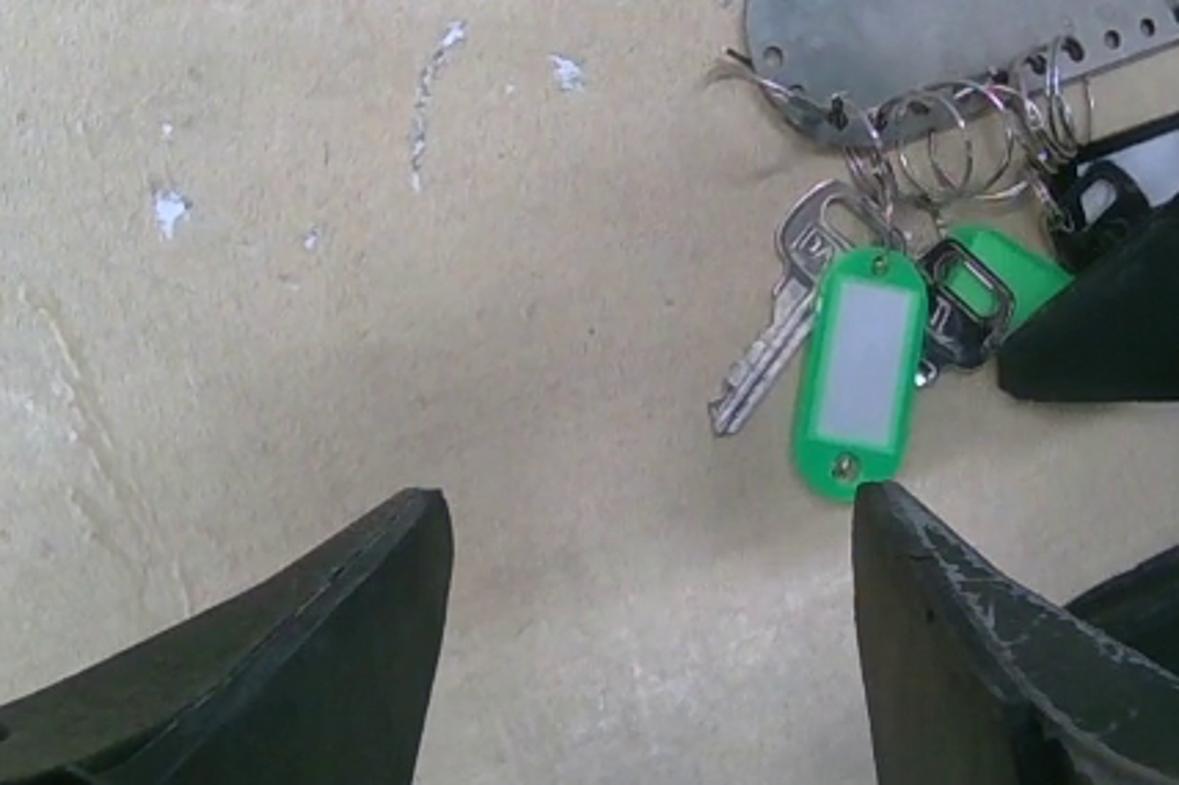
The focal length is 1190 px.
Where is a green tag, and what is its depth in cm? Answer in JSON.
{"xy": [863, 351], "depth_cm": 22.5}
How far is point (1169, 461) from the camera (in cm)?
25.4
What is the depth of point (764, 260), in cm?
22.4
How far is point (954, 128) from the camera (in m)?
0.239
